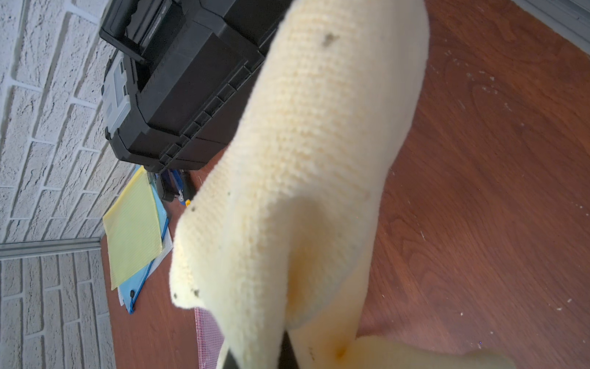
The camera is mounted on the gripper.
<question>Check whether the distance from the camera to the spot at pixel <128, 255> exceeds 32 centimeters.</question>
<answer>Yes.</answer>
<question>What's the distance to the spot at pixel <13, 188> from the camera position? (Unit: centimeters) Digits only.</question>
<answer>53.2</answer>
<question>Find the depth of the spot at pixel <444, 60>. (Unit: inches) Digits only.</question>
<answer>11.2</answer>
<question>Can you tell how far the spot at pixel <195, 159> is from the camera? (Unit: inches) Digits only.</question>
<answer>17.6</answer>
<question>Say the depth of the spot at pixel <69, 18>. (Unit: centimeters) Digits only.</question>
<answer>36.0</answer>
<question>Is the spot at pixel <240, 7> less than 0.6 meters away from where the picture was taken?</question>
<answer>Yes.</answer>
